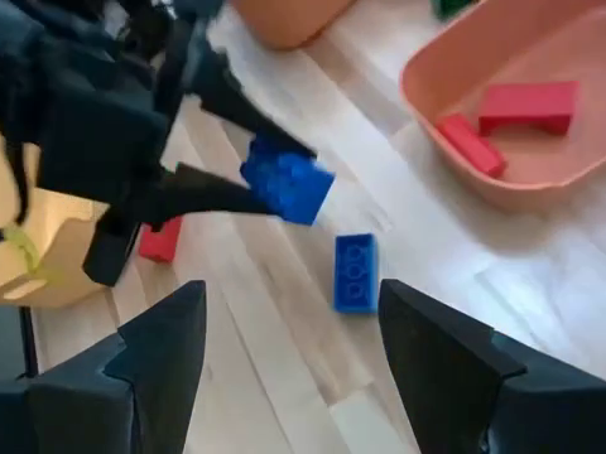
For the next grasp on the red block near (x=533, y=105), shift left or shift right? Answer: right
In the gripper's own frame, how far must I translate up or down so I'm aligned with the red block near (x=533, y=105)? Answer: 0.036 m up
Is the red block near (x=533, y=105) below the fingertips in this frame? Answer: no
